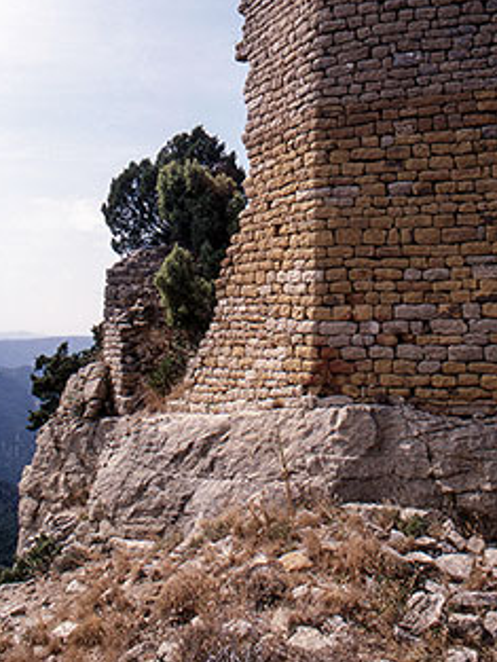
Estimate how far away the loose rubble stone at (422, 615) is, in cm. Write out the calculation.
Edges: (404, 614), (443, 613)
True size ≈ 26.2 cm
Apparent size = sqrt((443 - 404)^2 + (614 - 613)^2) = 39 px
Focal length ≈ 580 px
Distance = focal length * true size / apparent size = 580 * 26.2 / 39 = 389.6 cm
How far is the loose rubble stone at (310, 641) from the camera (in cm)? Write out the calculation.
Edges: (289, 636), (331, 646)
True size ≈ 27.7 cm
Apparent size = sqrt((331 - 289)^2 + (646 - 636)^2) = 43 px
Distance = focal length * true size / apparent size = 580 * 27.7 / 43 = 373.6 cm
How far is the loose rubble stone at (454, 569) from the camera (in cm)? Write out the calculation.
Edges: (435, 564), (473, 564)
True size ≈ 29.1 cm
Apparent size = 473 - 435 = 38 px
Distance = focal length * true size / apparent size = 580 * 29.1 / 38 = 444.2 cm
